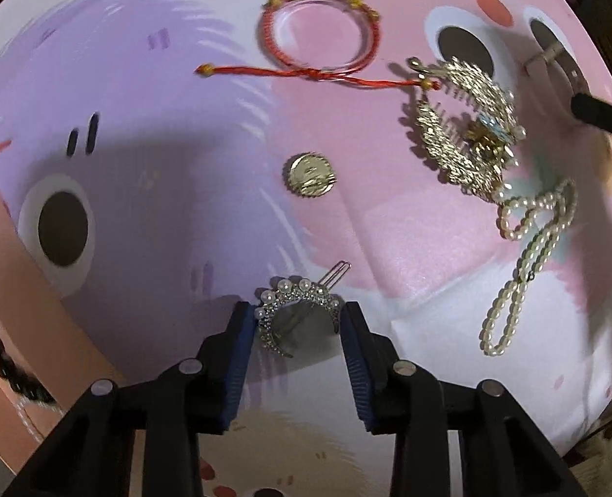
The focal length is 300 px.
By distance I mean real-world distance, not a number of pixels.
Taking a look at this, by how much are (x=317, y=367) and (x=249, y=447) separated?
59 millimetres

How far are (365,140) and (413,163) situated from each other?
0.024 m

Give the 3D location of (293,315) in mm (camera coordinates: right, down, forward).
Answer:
(-5, 28, 125)

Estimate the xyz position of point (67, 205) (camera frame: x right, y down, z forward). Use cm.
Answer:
(-11.9, -2.0, 11.4)

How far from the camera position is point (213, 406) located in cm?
6.8

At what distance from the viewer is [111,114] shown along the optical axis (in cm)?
11.3

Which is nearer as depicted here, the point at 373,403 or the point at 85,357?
the point at 373,403

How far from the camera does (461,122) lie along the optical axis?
124mm

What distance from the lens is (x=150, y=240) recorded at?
0.118m

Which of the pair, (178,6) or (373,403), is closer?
(373,403)

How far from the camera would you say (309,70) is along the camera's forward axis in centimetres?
11.6

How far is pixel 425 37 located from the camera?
0.396 feet

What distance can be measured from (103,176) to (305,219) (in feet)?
0.317

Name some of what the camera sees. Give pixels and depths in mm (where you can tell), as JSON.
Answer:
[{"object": "worktop", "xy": [392, 247], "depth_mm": 126}, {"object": "gold leaf-shaped hair comb", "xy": [465, 135], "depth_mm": 124}, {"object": "red string bracelet", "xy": [318, 32]}, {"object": "pearl necklace", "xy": [533, 257]}, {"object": "pearl hair clip", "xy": [294, 303], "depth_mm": 124}]

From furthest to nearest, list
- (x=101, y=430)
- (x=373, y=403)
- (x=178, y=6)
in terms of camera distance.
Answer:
(x=178, y=6) → (x=373, y=403) → (x=101, y=430)

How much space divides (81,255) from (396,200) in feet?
0.490

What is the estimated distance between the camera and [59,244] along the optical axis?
0.376ft

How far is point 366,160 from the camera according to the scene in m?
0.123
